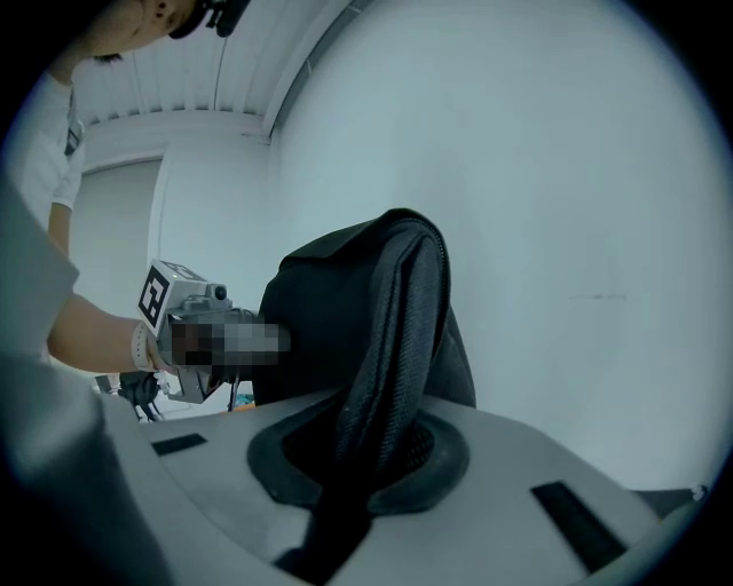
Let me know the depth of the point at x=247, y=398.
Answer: 105.8cm
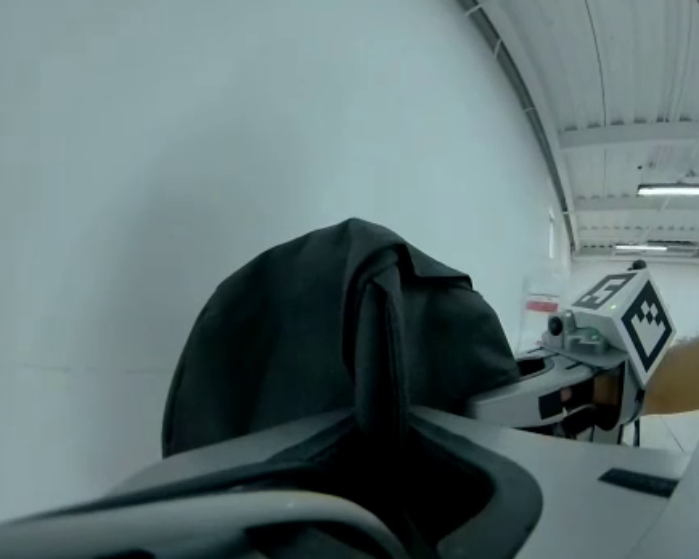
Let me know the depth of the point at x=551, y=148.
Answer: 173.1cm
